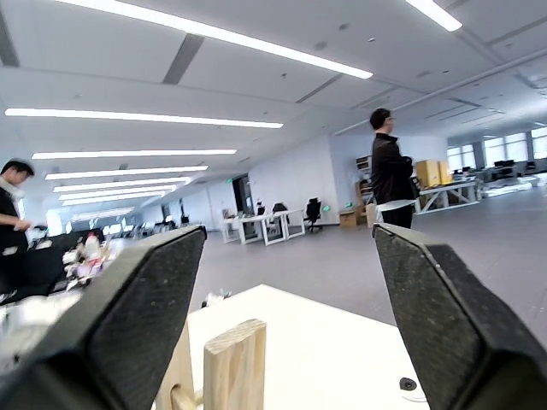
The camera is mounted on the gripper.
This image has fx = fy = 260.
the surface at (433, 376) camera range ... 0.07 m
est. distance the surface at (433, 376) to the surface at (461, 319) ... 0.02 m
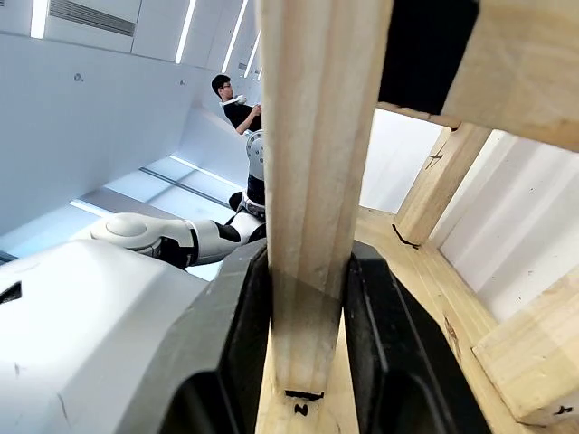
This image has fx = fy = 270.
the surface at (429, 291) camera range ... 0.22 m
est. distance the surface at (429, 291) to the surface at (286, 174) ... 0.19 m
